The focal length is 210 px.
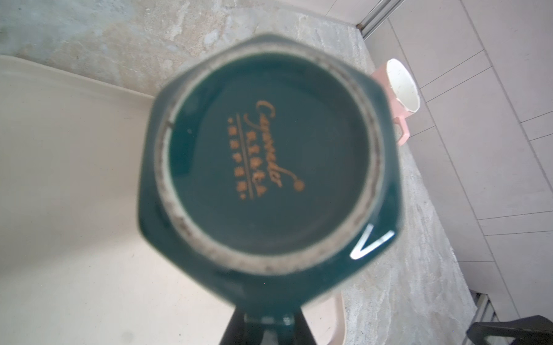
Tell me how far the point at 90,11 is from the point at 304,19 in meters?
0.371

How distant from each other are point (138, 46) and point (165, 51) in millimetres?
29

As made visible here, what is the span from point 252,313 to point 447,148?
0.660m

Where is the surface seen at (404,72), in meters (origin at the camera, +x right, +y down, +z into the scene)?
(0.204, -0.150, 0.352)

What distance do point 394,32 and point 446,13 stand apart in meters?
0.108

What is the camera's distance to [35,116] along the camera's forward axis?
0.168m

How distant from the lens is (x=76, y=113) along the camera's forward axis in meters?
0.185

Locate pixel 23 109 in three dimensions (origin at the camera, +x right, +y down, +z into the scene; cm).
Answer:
(-21.4, -5.1, 16.6)

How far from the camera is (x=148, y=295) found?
17.1 cm

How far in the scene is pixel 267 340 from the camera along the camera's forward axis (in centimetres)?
6.1

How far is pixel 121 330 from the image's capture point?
0.508ft

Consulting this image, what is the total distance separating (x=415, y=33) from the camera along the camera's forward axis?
1.826 ft

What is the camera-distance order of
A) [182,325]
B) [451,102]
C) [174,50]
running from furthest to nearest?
1. [451,102]
2. [174,50]
3. [182,325]

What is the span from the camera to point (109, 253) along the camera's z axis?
0.166 m

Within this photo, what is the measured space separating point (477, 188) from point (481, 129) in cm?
13.1

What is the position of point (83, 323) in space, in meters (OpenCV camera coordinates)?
(-0.150, 0.109, 0.144)

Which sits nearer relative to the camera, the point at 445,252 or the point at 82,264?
the point at 82,264

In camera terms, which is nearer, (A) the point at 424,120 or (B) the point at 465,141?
(B) the point at 465,141

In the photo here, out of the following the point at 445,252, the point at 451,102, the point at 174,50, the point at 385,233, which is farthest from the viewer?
the point at 451,102

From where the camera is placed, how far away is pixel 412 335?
346 millimetres

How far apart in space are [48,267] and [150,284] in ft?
0.240

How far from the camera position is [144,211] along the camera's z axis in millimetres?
58

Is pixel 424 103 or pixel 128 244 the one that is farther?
pixel 424 103
